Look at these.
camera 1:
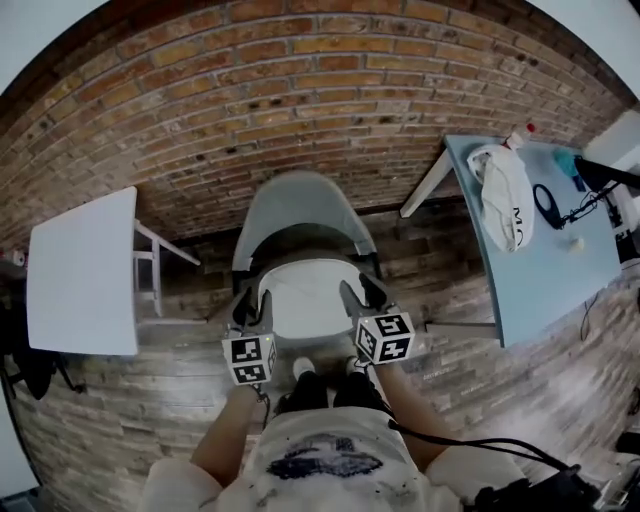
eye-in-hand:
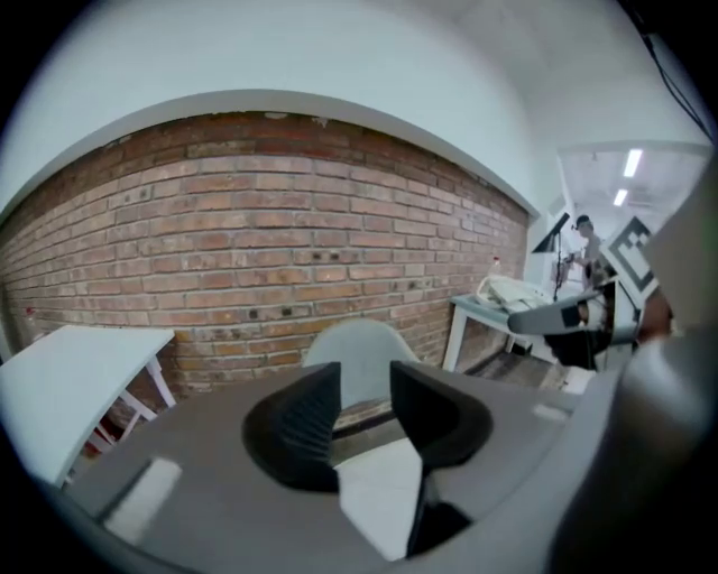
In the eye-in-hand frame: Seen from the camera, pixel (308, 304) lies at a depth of 55.9 cm.
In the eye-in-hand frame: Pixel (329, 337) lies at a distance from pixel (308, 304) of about 17.7 cm.
